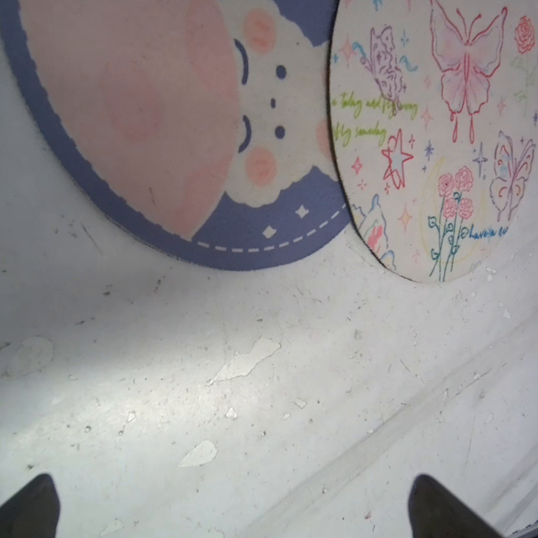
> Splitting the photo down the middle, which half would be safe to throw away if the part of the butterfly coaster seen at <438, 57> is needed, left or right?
left
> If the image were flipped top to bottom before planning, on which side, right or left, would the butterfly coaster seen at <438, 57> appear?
right
